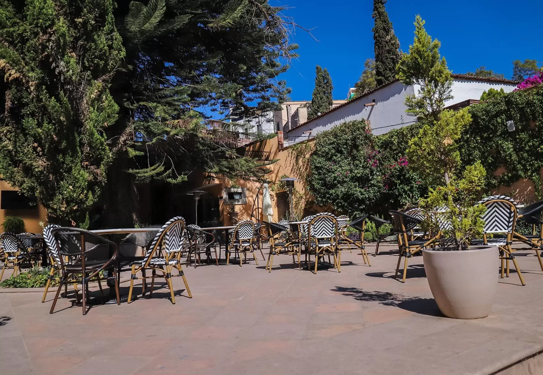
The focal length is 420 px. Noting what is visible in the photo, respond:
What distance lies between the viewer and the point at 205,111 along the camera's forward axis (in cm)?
1266

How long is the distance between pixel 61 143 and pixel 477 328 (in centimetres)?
663

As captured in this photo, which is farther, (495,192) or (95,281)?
(495,192)

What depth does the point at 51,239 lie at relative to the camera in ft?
14.9

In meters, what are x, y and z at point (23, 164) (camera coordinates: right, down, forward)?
(-4.14, -0.38, 6.94)

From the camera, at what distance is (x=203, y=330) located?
3484 millimetres

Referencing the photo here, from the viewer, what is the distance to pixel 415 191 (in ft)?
43.0

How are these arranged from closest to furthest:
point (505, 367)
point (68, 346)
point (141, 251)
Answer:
point (505, 367) → point (68, 346) → point (141, 251)

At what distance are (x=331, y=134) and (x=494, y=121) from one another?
588 centimetres

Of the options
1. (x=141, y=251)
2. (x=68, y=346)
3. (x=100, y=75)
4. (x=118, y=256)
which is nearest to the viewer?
(x=68, y=346)

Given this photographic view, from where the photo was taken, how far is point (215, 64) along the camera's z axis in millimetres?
12219

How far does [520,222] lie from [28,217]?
15.1 meters

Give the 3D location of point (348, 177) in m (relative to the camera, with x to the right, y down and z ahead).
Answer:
(2.74, -0.36, 14.84)

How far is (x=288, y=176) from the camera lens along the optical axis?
17.7m

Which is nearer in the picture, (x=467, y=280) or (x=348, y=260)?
(x=467, y=280)

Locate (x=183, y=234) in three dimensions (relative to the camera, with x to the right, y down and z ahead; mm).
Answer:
(-1153, 619, 5441)

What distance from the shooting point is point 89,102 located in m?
7.35

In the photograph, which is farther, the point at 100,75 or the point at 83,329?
the point at 100,75

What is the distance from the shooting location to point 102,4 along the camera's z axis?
771 centimetres

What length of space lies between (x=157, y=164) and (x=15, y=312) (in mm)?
7697

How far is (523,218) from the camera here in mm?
5699

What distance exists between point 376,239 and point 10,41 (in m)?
9.65

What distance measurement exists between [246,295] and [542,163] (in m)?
8.98
